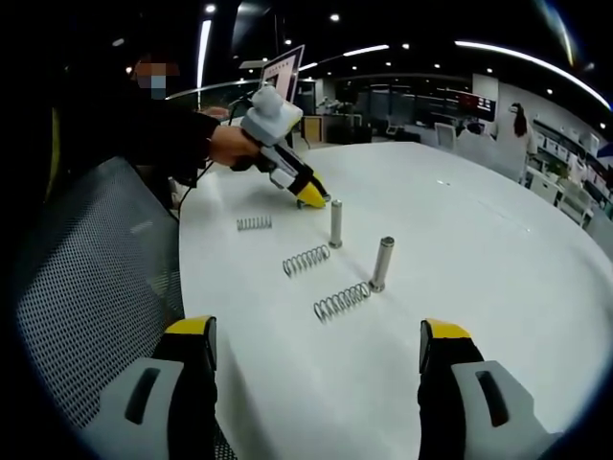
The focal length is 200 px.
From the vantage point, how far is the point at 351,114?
4075 mm

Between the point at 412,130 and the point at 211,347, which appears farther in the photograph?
the point at 412,130

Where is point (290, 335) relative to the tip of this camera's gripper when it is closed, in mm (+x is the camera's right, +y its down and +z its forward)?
(-23, 22, 26)

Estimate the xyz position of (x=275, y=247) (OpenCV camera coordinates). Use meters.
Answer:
(-0.048, 0.017, 0.250)

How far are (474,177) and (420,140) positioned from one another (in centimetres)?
397.3

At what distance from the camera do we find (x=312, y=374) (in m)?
0.12

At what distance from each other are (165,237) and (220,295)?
16.5 cm

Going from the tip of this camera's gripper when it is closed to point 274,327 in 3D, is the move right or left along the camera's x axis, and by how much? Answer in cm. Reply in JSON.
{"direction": "left", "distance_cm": 3.8}

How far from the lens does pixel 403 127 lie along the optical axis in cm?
381.7

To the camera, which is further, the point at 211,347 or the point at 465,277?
the point at 465,277

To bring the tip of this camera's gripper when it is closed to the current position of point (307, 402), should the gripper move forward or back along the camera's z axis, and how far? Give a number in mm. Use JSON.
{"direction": "back", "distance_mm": 21}

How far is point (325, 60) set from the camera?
395.4cm

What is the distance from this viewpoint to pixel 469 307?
154mm

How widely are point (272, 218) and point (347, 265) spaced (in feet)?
0.48

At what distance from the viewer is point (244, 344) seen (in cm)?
14.3

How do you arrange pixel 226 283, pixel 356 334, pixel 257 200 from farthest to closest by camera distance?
1. pixel 257 200
2. pixel 226 283
3. pixel 356 334

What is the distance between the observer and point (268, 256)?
0.777 ft

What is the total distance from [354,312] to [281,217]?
0.19 m

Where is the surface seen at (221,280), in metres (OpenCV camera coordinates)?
(-0.102, 0.051, 0.204)

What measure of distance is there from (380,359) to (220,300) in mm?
157

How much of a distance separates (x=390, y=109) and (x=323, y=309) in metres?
5.13

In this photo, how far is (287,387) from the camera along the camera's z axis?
11.4 cm

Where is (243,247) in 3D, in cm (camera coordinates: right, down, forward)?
(-9.1, 1.8, 25.2)

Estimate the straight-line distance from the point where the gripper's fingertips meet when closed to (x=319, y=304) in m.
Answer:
0.05

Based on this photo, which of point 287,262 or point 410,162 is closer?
point 287,262

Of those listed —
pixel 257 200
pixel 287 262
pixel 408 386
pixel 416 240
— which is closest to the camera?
pixel 408 386

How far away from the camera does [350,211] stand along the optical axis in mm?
322
